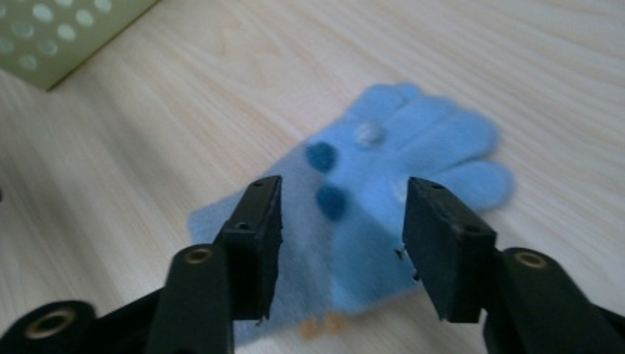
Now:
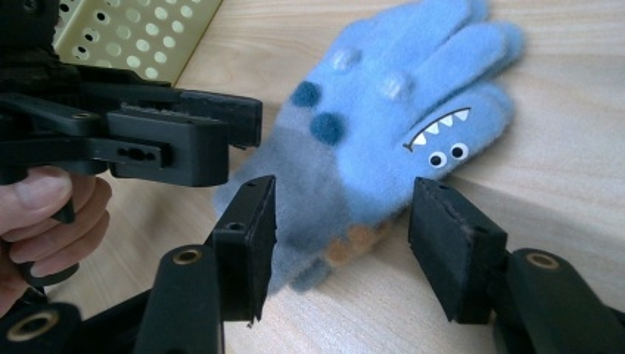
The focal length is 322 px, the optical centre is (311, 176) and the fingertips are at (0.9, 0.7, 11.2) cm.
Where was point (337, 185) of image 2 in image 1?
[325, 262]
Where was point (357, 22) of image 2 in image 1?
[381, 87]
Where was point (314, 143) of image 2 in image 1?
[316, 212]
